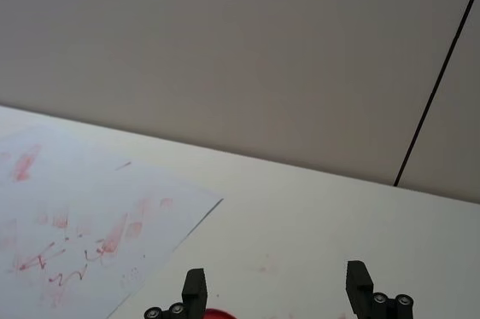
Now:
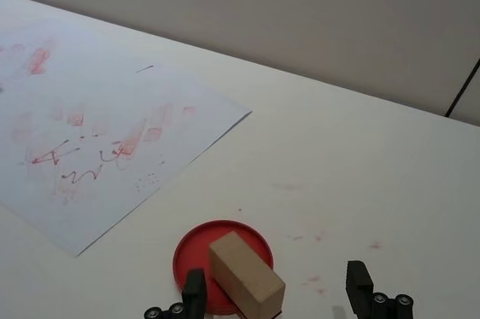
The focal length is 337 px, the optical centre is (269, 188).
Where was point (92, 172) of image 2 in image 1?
[78, 273]
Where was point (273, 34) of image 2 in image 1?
[237, 127]
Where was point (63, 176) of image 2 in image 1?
[50, 280]
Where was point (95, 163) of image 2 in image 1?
[80, 263]
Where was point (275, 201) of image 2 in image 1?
[249, 284]
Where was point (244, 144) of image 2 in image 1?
[218, 231]
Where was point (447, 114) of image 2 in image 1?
[395, 184]
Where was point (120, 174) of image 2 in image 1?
[105, 272]
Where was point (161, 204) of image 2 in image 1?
[145, 298]
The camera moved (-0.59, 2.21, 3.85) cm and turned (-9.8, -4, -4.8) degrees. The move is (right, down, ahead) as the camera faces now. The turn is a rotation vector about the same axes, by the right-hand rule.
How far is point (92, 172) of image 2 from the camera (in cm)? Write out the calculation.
Match in image 1: (78, 273)
Lens distortion: small
Corrected for the turn = (78, 273) rotated by (9.8, 4, 4.8) degrees = (108, 198)
Disparity in y = 198 − 172 = 26 px
Pixels from centre = 198 − 188 = 10 px
Depth = (focal length × move down − pixels from centre × move ahead) ÷ disparity = (337 × 2.21 − 10 × 3.85) ÷ 26 = (744.77 − 38.5) ÷ 26 = 706.27 ÷ 26 = 27.2 cm
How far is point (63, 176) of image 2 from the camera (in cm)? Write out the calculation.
Match in image 1: (50, 280)
Lens distortion: small
Corrected for the turn = (50, 280) rotated by (9.8, 4, 4.8) degrees = (83, 202)
Disparity in y = 202 − 176 = 26 px
Pixels from centre = 202 − 188 = 14 px
Depth = (focal length × move down − pixels from centre × move ahead) ÷ disparity = (337 × 2.21 − 14 × 3.85) ÷ 26 = (744.77 − 53.9) ÷ 26 = 690.87 ÷ 26 = 26.6 cm
